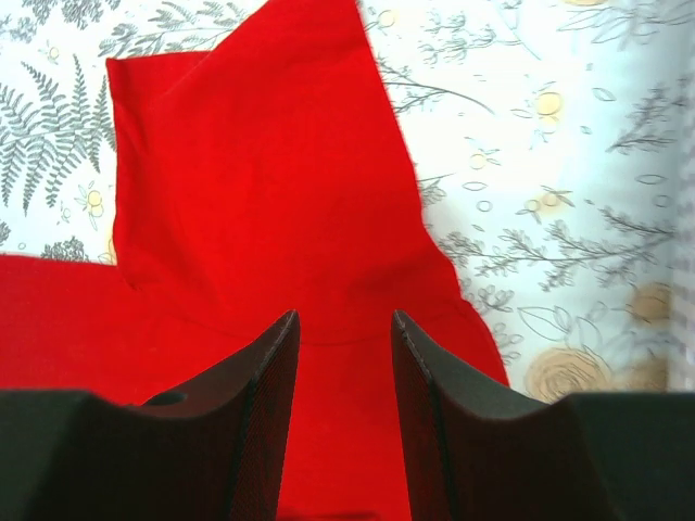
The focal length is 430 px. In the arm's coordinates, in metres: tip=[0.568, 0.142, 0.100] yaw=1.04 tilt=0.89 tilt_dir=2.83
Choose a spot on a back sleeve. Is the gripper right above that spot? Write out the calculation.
Back sleeve: at (261, 163)
Spot straight below the gripper: (385, 299)
Offset right in the image: about -0.070 m
Offset up in the image: about 0.075 m
Image right, in the arm's axes = (cos(yaw), sin(yaw)) = (cos(1.04), sin(1.04)) = (0.506, 0.862)
Image up, in the arm's axes = (-sin(yaw), cos(yaw)) = (-0.862, 0.506)
Move = offset right * image right + offset up * image up = -0.070 * (0.506, 0.862) + 0.075 * (-0.862, 0.506) = (-0.100, -0.022) m
New position = tip + move = (0.568, 0.142) + (-0.100, -0.022) = (0.468, 0.120) m
Distance to move = sqrt((-0.100)^2 + (-0.022)^2) = 0.102 m
Lined up (within 0.02 m)? 0.102 >= 0.02, so no
